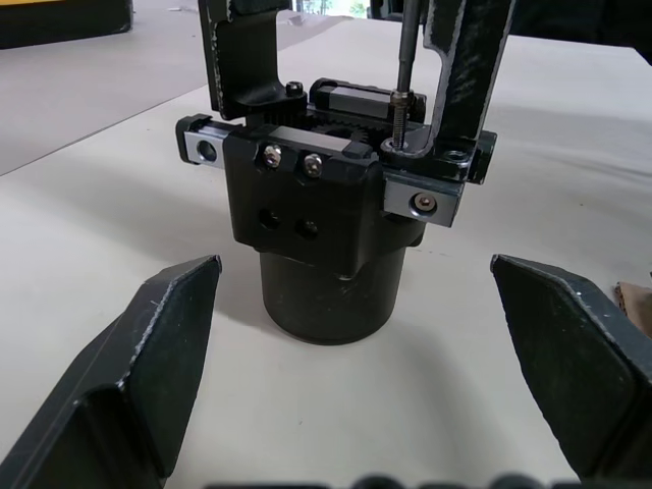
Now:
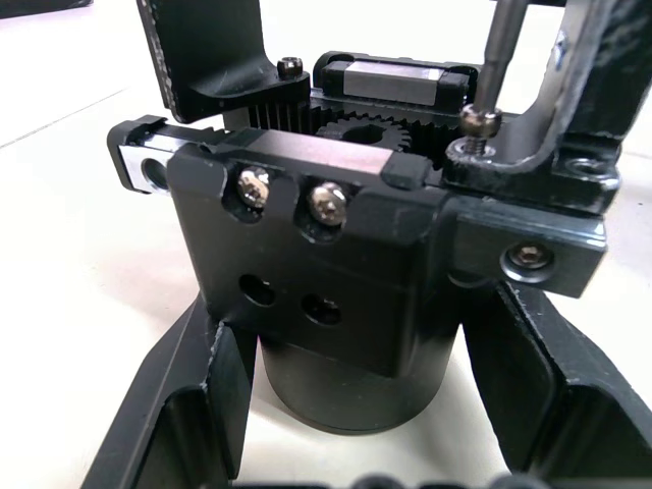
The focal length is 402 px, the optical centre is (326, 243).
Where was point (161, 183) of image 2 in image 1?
[207, 157]
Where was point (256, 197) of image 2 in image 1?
[273, 161]
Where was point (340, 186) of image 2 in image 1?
[319, 156]
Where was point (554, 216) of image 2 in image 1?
[436, 181]
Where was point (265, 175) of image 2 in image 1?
[279, 149]
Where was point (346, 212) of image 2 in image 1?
[322, 168]
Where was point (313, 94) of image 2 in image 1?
[308, 107]
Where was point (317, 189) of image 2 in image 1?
[307, 157]
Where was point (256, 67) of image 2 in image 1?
[272, 87]
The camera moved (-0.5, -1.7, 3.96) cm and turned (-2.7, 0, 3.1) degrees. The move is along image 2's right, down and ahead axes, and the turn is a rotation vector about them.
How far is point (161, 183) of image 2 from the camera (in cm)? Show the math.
Same point in image 1: (207, 157)
Lens distortion: small
Without the rotation = (207, 157) rotated by (2.7, 0, -3.1) degrees = (201, 144)
Shift in x = 201 - 161 = 40 px
Pixels from centre = 201 - 326 = -125 px
Depth = (focal length × move right - pixels from centre × move ahead) / shift = (402 × (-0.5) - (-125) × 3.96) / 40 = (-201 - (-495)) / 40 = 294 / 40 = 7.3 cm
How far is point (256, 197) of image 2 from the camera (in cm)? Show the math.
Same point in image 1: (273, 161)
Lens distortion: small
Without the rotation = (273, 161) rotated by (2.7, 0, -3.1) degrees = (268, 144)
Shift in y = 144 - 197 = -53 px
Pixels from centre = 144 - 243 = -99 px
Depth = (focal length × move down - pixels from centre × move ahead) / shift = (402 × (-1.7) - (-99) × 3.96) / (-53) = (-683.4 - (-392.04)) / (-53) = -291.36 / (-53) = 5.5 cm
